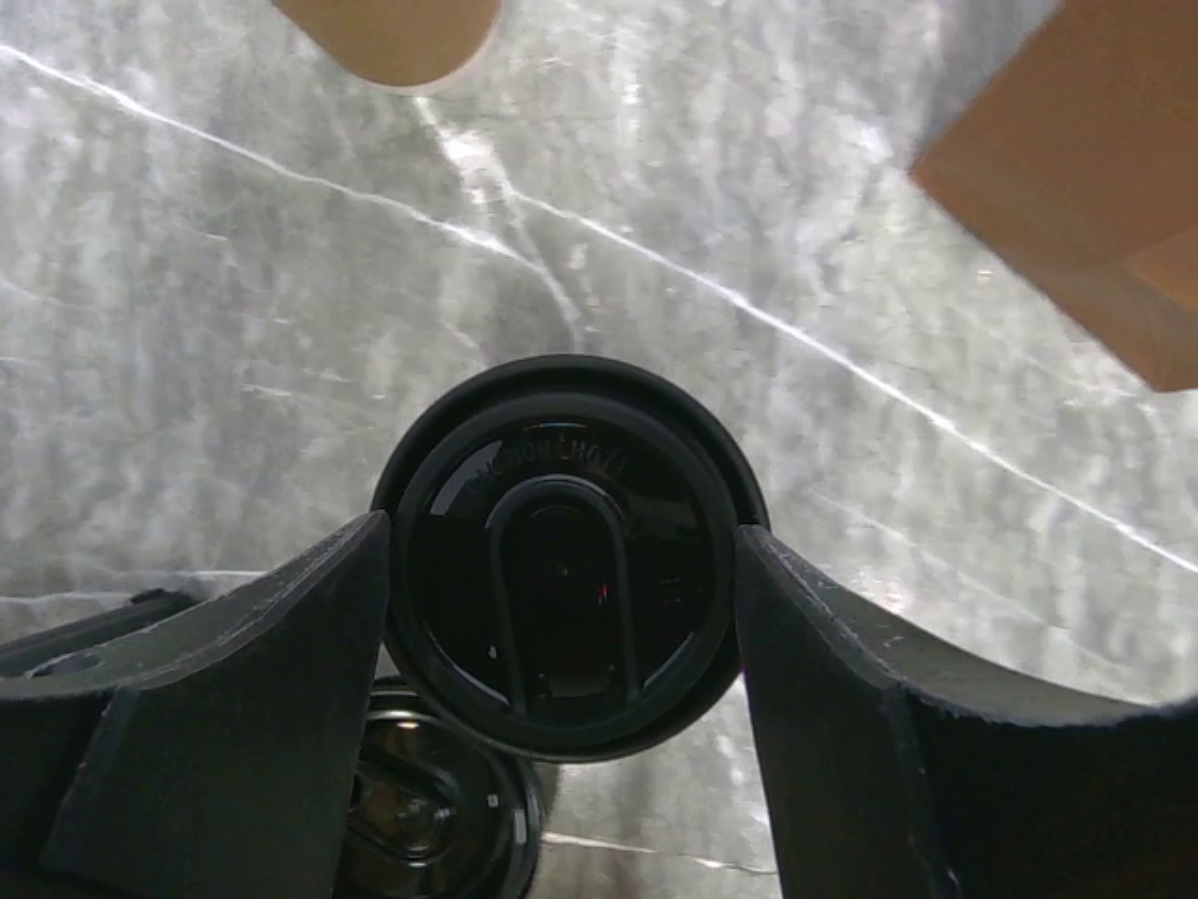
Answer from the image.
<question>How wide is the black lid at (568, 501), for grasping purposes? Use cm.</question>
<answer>6.9</answer>
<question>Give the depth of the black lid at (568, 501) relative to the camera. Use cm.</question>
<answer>14.6</answer>
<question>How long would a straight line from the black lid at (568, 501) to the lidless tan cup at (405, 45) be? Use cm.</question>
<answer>15.6</answer>
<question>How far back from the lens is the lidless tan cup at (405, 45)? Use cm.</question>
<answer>21.5</answer>
